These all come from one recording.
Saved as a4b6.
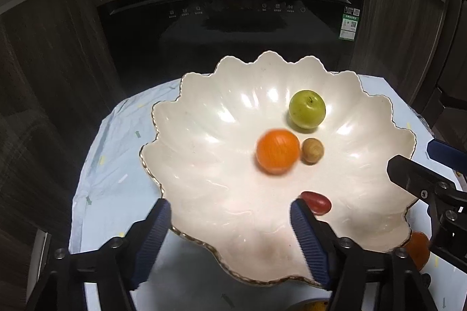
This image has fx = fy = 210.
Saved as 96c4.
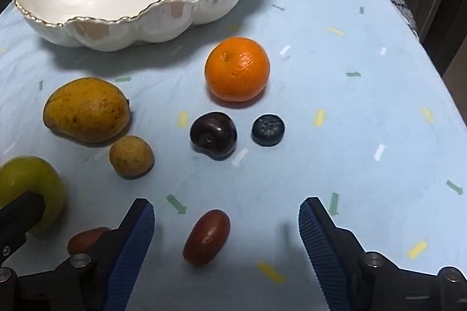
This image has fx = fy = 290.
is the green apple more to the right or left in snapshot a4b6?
right
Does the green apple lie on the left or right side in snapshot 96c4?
left
